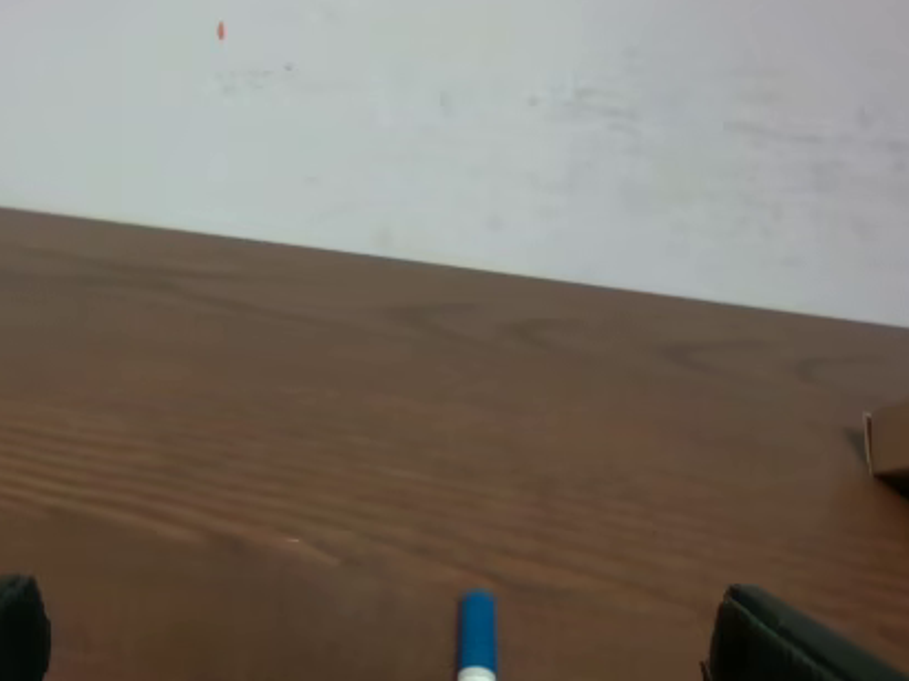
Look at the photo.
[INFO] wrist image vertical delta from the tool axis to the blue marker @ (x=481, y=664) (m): down: 0.144
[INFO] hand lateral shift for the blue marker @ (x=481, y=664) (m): right: 0.040
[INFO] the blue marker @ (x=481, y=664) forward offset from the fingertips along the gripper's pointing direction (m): 0.119
